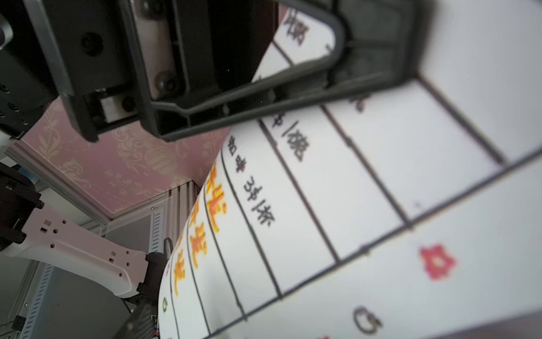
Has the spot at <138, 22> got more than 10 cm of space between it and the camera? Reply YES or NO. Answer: NO
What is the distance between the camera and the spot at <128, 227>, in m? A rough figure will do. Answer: Maybe 0.74 m.
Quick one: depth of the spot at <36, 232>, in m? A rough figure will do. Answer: Looks like 0.32 m.
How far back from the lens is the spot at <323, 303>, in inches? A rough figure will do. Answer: That's 3 in.
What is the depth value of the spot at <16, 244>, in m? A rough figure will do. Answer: I'd estimate 0.30 m.
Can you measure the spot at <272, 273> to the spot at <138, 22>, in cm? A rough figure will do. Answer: It comes to 8 cm.
